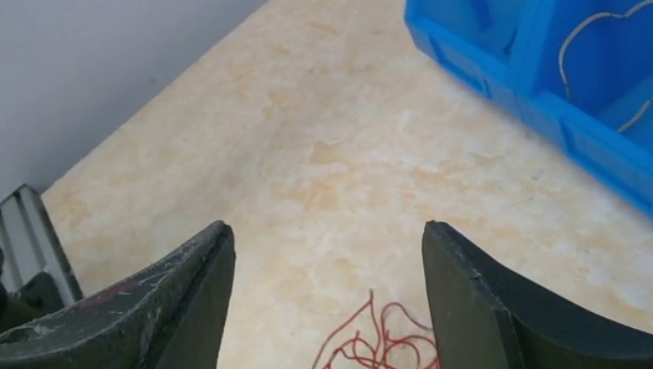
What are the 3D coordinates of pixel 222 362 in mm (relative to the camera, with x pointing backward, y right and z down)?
(-392, -74, 126)

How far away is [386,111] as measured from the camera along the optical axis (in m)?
0.482

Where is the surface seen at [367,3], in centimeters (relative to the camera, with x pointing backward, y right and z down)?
(-62.0, 4.9, -21.3)

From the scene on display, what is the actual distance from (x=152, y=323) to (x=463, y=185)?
0.331 m

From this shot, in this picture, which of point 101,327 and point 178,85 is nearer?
point 101,327

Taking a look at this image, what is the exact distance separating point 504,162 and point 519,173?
0.016m

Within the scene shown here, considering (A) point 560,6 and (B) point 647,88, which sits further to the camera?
(B) point 647,88

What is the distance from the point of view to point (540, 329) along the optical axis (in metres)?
0.075

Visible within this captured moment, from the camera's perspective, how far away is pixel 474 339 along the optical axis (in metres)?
0.095

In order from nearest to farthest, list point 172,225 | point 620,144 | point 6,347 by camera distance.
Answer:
point 6,347 → point 620,144 → point 172,225

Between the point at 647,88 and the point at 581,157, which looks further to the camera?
the point at 647,88

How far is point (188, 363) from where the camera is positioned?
0.104m

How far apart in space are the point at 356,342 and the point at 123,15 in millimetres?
545

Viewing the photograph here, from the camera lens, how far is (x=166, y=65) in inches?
29.47

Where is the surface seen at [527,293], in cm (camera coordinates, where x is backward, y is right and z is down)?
(-9.2, 3.5, 1.9)

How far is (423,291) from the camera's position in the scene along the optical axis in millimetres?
353

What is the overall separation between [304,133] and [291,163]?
3.8 cm

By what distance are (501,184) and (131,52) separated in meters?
0.542

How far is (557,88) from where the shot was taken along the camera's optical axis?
0.339 m

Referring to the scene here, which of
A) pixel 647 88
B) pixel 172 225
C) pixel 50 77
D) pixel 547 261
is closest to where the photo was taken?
pixel 547 261

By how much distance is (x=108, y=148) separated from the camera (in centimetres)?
67.7

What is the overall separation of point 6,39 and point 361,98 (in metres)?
0.434

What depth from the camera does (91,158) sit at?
2.236ft
